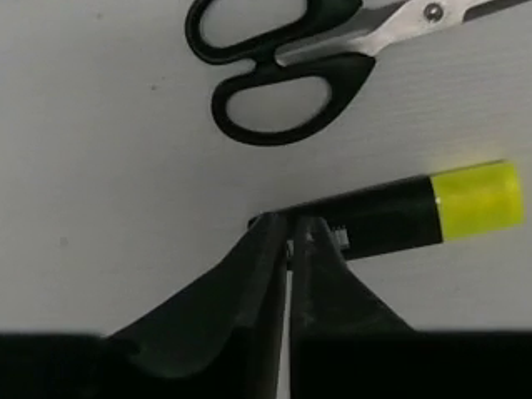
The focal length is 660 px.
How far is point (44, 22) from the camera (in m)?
0.235
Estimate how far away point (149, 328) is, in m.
0.084
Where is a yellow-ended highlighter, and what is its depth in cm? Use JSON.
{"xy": [424, 209], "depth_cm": 24.8}
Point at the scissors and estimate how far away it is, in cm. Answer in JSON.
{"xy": [336, 40], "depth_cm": 23.8}
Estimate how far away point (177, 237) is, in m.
0.265
